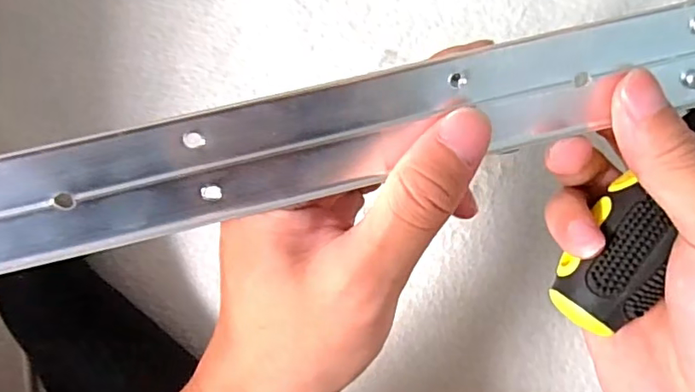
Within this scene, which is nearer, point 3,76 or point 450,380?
point 450,380

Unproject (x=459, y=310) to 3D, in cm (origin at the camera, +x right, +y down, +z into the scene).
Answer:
(6.5, 6.7, 31.7)

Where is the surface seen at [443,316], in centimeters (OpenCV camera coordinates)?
(5.7, 7.1, 31.8)

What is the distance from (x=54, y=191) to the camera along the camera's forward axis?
149 mm

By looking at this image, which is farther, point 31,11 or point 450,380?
point 31,11

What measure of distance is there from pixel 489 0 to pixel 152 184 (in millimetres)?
242

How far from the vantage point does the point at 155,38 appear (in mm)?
345

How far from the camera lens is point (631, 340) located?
0.18 metres

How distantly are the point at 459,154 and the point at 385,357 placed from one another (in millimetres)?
200

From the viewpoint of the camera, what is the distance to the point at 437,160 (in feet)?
0.50

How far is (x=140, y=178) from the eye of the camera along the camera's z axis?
5.98 inches

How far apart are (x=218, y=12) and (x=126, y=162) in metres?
0.22

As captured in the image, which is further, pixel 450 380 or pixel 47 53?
pixel 47 53

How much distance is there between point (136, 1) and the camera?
346 millimetres

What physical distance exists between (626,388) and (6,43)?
0.39 metres

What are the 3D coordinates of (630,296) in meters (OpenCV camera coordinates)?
(0.088, 0.031, 0.168)

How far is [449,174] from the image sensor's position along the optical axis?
153mm

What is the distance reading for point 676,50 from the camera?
0.16 m

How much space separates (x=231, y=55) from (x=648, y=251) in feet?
0.84

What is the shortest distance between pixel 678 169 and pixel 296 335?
119mm

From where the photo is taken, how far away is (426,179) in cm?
15.1
